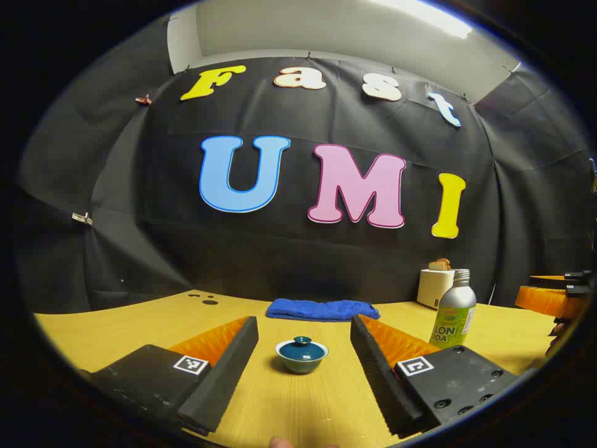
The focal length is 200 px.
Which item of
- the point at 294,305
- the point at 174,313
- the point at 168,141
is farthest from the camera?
the point at 168,141

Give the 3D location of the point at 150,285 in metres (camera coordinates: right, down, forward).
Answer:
(-0.604, 0.274, 0.608)

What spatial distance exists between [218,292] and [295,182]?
55.8cm

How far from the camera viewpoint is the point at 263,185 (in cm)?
69.5

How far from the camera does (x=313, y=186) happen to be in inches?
27.99

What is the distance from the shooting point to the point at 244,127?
715 millimetres

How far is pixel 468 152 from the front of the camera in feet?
2.299

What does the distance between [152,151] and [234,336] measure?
0.945 m

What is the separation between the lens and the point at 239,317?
0.485 meters

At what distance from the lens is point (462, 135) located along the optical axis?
0.703 metres

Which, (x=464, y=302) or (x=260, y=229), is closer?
(x=464, y=302)

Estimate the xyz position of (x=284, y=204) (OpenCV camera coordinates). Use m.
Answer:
(-0.050, -0.078, 0.701)

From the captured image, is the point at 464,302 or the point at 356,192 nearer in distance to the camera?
the point at 464,302

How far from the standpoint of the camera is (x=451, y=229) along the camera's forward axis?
711 mm

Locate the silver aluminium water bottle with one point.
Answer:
(456,308)

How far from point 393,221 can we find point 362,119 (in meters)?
0.526

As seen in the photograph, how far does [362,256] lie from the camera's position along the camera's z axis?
712mm

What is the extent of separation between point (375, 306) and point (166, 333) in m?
0.692
